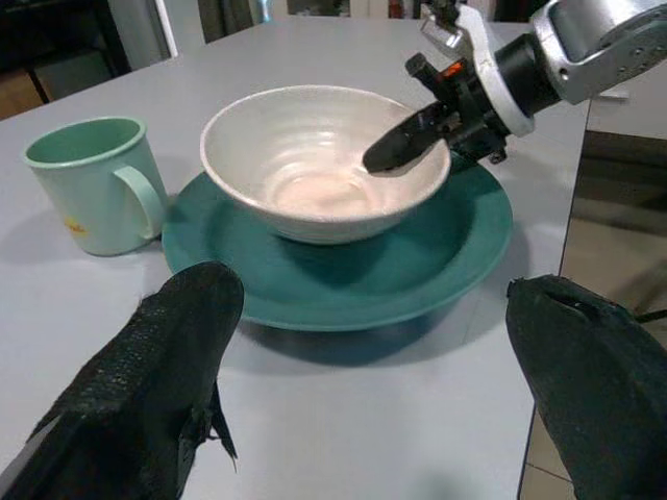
**Which is farther away in this picture, the plate located at 438,260 or the bowl located at 314,157?**
The bowl is the more distant one.

**Which is farther away in this picture, point 93,228 or point 560,284?**
Point 93,228 is the more distant one.

**Which is farther away in this picture, point 488,56 or point 136,219?**
Point 136,219 is the more distant one.

**How much distance separates the camera from point 399,290?**
Around 251 mm.

**Estimate how far the plate located at 438,260 lies from the bowl located at 314,157 in the physical scene.**
It's about 124 mm.

**Please tell me the depth of point 458,307 as seen from the camera.**
It's 240 mm away.

**What is the distance between the camera and point 330,363?**
Close to 222 mm.

**Please estimate how far point 399,290 lies from point 560,284.**
The distance is about 167 mm.

